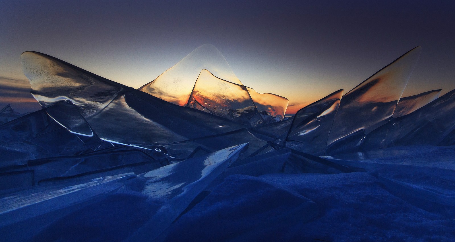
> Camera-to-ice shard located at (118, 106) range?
1.26 metres
